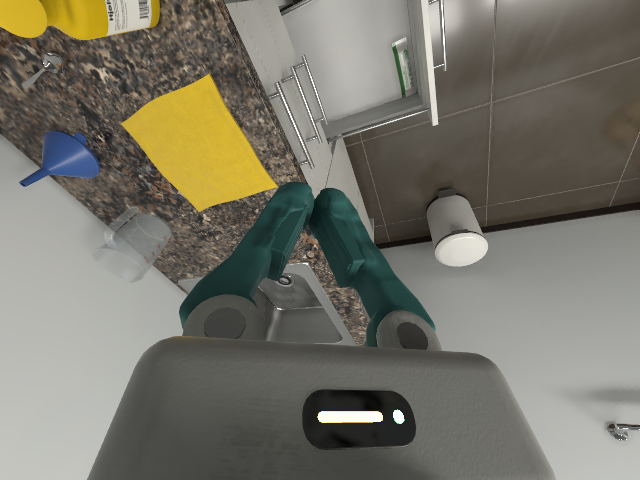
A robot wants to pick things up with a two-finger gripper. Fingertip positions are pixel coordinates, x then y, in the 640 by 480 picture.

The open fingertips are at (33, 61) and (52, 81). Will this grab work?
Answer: Yes

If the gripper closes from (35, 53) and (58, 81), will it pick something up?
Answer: Yes

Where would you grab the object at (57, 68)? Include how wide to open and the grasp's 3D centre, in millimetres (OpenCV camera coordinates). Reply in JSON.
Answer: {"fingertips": [[32, 55], [53, 77]], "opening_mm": 36, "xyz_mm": [-500, -312, 475]}

